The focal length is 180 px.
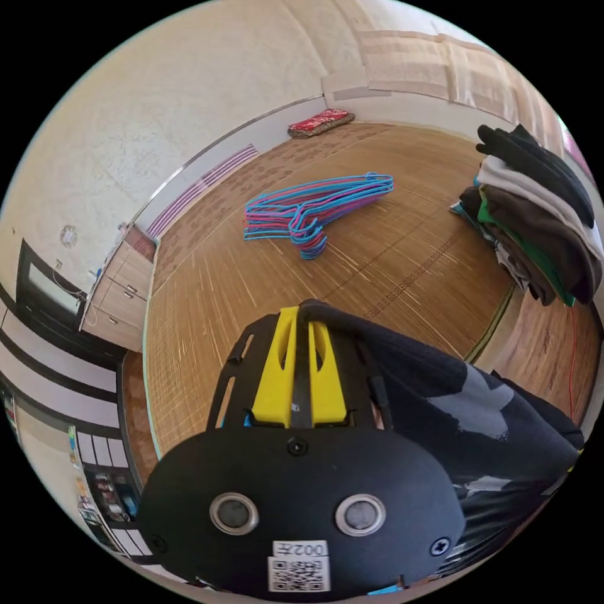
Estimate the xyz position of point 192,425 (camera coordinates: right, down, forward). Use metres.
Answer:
(-0.302, 0.317, 0.359)

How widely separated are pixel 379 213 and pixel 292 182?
0.523 m

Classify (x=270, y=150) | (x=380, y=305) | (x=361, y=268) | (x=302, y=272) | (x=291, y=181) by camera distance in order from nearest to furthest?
1. (x=380, y=305)
2. (x=361, y=268)
3. (x=302, y=272)
4. (x=291, y=181)
5. (x=270, y=150)

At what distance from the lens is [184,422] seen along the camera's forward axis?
0.372m

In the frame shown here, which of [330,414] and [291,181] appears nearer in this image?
[330,414]

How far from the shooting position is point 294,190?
481 millimetres

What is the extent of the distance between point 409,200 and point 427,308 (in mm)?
370

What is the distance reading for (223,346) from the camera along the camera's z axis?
0.434m

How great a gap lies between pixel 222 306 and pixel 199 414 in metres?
0.317

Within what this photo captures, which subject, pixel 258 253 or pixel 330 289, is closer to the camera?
pixel 330 289

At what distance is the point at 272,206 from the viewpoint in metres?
0.472

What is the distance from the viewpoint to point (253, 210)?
53.2 cm

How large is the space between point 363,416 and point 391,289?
1.068ft

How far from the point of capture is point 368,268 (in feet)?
1.237

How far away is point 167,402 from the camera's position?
42.9 centimetres

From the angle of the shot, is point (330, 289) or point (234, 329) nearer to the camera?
point (330, 289)

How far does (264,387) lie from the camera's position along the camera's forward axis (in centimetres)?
7.0

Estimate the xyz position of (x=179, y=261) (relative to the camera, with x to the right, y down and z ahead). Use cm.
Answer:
(-70.3, -25.6, 83.4)

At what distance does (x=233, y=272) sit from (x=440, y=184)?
79.0cm

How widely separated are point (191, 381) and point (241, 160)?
1829 mm

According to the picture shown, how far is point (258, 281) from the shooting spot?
0.487 m

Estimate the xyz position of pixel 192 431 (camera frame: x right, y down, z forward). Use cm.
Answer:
(-29.9, 33.1, 34.8)

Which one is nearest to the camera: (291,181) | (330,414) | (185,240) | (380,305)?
(330,414)
